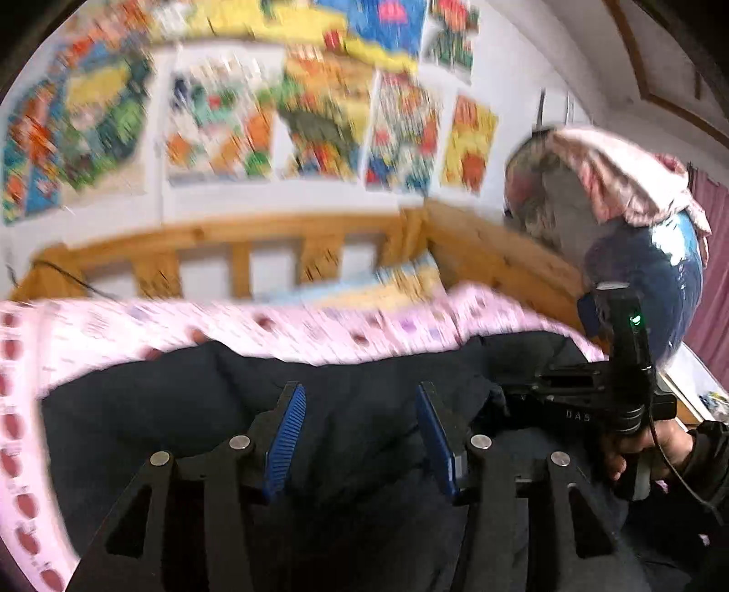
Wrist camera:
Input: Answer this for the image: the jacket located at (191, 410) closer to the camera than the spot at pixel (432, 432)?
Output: no
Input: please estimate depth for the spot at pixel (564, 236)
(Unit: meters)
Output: 0.438m
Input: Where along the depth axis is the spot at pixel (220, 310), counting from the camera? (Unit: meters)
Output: 0.220m
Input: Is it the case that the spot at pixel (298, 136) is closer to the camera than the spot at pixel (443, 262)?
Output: yes
